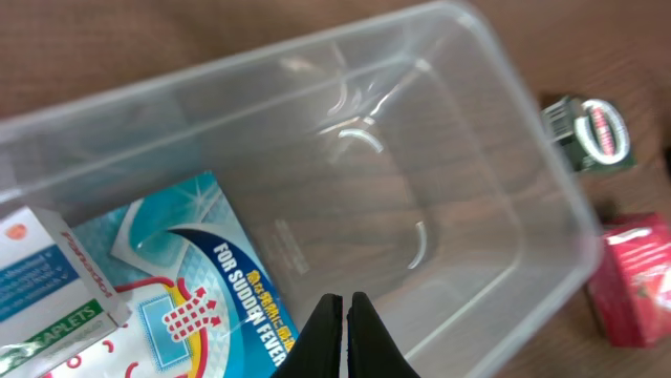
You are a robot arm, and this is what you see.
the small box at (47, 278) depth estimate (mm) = 112
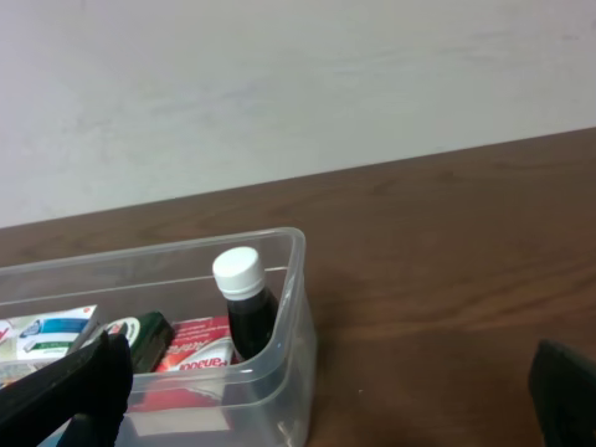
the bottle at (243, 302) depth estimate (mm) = 246
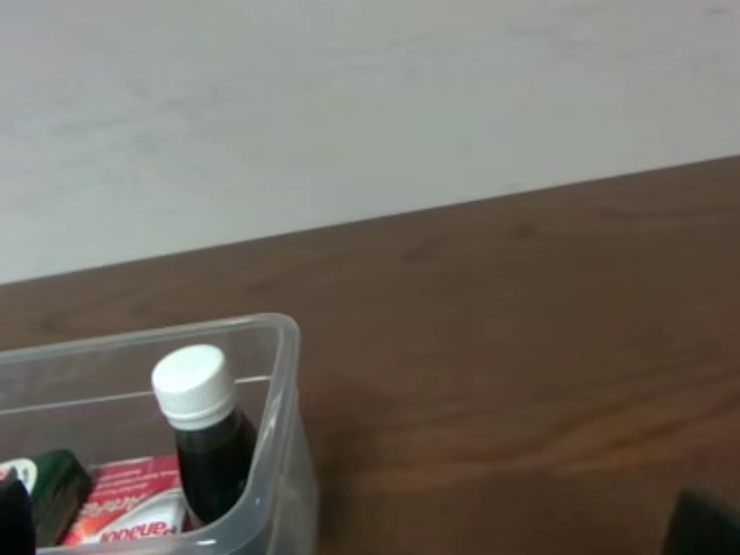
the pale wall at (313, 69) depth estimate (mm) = 546
